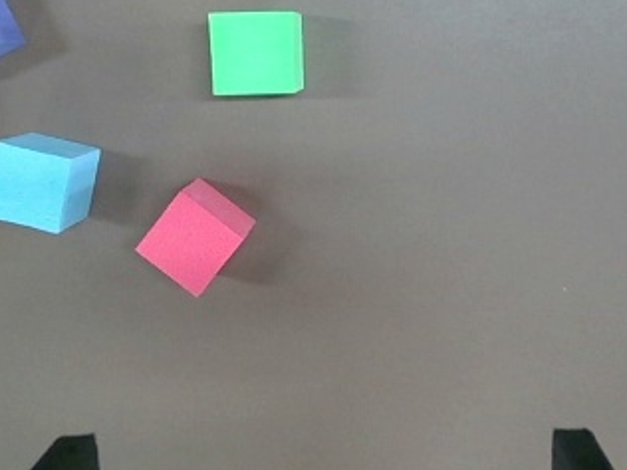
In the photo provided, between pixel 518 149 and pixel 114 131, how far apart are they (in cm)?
33.2

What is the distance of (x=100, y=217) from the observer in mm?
659

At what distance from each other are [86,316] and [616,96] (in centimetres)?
47.9

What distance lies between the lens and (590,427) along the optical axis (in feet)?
2.167

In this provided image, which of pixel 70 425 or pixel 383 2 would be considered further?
pixel 70 425

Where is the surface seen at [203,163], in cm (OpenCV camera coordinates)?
(-9.0, -6.0, 63.9)

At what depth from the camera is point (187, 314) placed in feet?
2.204

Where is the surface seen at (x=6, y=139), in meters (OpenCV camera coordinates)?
(-0.233, -0.074, 0.601)

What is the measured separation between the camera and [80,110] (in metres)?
0.639

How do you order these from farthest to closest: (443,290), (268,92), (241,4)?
(443,290)
(241,4)
(268,92)

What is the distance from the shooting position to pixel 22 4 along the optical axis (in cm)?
62.3

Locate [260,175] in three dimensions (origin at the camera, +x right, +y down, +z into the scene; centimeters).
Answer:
(-4.2, -5.0, 63.7)

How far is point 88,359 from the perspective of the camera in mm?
690

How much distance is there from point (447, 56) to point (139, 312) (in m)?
0.336

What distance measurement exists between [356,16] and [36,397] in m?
0.429

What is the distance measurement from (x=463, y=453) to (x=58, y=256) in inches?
15.18

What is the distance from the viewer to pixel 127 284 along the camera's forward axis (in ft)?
2.200

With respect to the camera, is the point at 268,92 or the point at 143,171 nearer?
the point at 268,92

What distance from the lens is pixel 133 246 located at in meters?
0.664

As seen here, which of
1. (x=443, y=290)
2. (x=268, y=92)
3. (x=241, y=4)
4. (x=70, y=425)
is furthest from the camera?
(x=70, y=425)

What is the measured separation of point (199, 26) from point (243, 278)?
0.692ft

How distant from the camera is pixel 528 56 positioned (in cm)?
59.1

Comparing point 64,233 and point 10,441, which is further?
point 10,441
